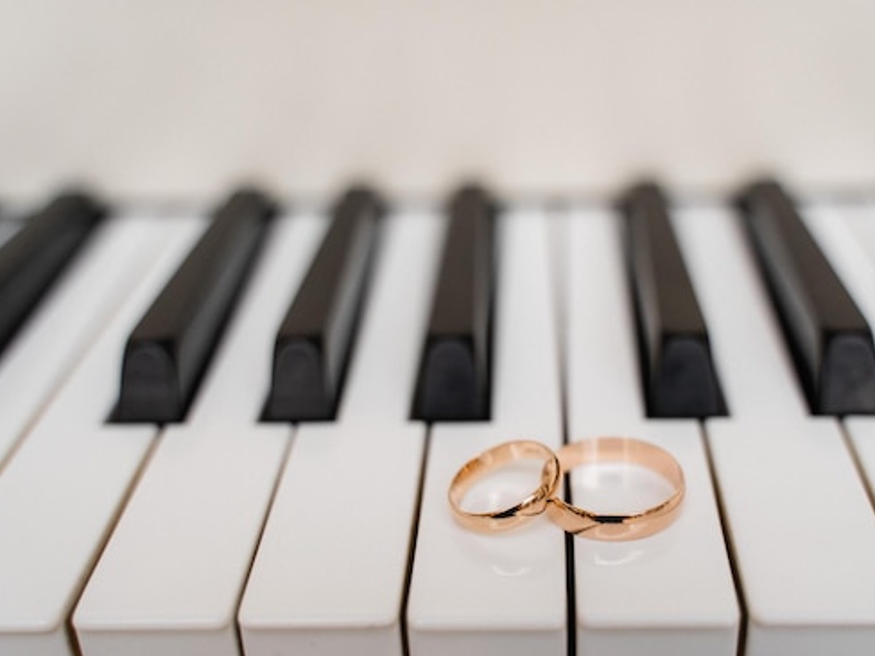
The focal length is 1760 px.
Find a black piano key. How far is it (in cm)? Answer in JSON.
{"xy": [813, 309], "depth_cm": 32.1}
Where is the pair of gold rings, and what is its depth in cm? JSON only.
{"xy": [553, 484], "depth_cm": 28.5}
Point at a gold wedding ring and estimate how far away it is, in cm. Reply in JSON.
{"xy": [617, 522], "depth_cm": 27.9}
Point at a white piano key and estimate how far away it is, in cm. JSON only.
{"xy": [662, 572], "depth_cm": 27.3}
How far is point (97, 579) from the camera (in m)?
0.277
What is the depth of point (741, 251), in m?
0.367
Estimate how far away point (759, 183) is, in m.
0.380
